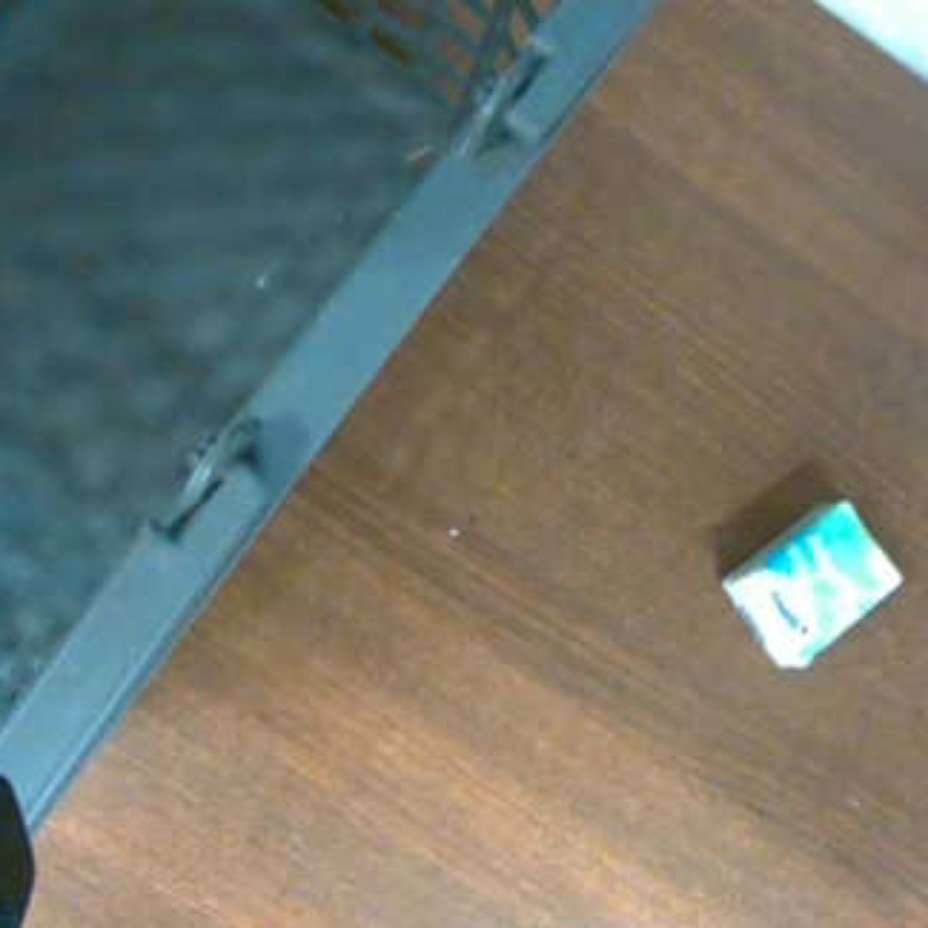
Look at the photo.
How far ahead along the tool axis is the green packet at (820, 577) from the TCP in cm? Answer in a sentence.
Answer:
The fingertips would come level with the green packet at (820, 577) after a forward move of 32.5cm.
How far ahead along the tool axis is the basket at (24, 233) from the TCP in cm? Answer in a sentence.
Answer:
The fingertips would come level with the basket at (24, 233) after a forward move of 36.1cm.
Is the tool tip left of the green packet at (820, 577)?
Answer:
yes
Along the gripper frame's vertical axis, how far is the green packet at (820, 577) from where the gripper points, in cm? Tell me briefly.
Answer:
Shift 16.8cm down.
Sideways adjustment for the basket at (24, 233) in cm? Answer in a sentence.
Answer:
Relative to the jaws, the side-to-side position of the basket at (24, 233) is 21.6cm left.
